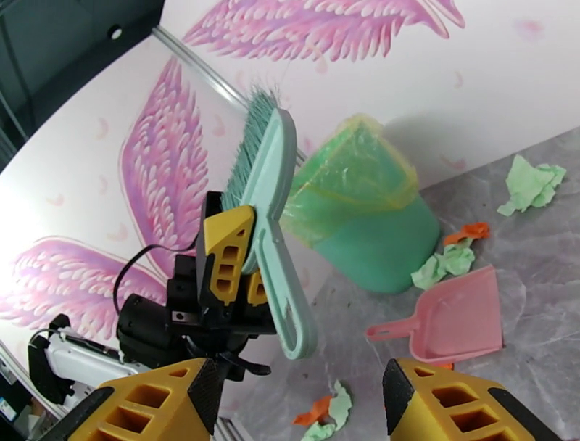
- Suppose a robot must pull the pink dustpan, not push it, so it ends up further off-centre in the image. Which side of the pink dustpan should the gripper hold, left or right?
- right
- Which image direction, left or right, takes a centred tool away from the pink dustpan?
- left
